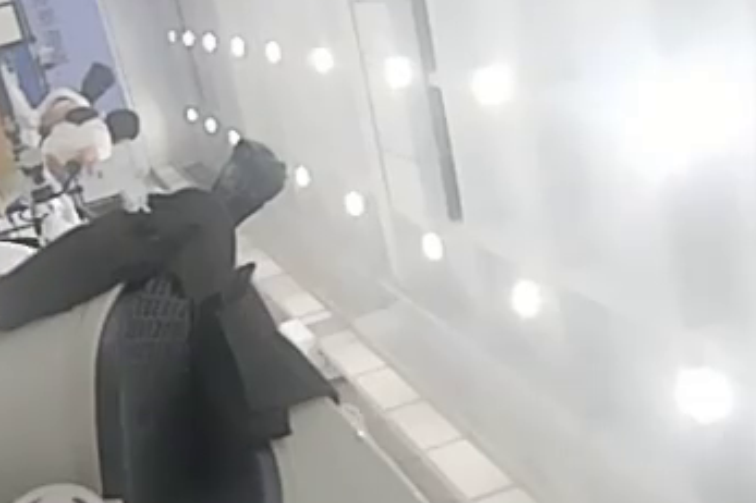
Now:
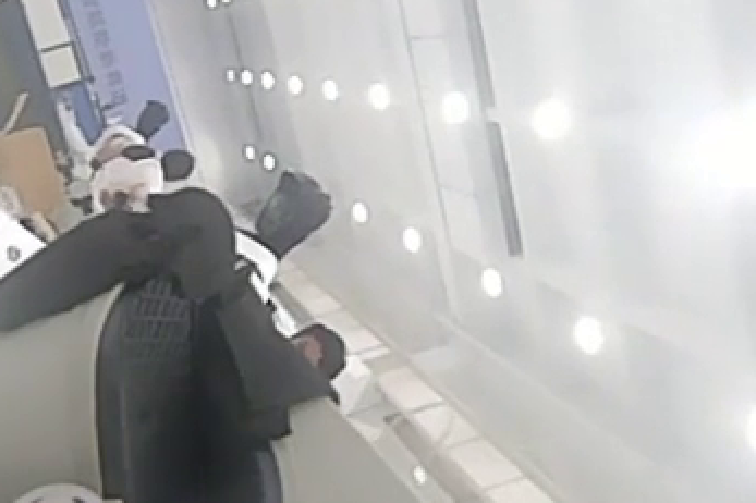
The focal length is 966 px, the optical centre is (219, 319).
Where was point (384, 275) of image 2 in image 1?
[327, 239]
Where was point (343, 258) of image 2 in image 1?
[285, 221]
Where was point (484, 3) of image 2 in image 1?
out of view
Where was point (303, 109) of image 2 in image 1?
[246, 72]
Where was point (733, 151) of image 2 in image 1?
[671, 119]
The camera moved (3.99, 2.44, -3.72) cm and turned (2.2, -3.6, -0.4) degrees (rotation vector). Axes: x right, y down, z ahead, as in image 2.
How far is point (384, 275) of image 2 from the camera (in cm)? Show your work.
Same point in image 1: (327, 239)
Lens distortion: small
With the camera's turn undone = (327, 239) rotated by (-2.2, 3.6, 0.4) degrees = (389, 277)
Disparity in x = 389 - 384 = 5 px, too small to triangulate
Estimated depth ≈ 744.3 cm
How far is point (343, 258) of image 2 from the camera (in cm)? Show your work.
Same point in image 1: (285, 221)
Lens distortion: small
With the camera's turn undone = (285, 221) rotated by (-2.2, 3.6, 0.4) degrees = (347, 259)
Disparity in x = 347 - 343 = 4 px, too small to triangulate
Estimated depth ≈ 739.3 cm
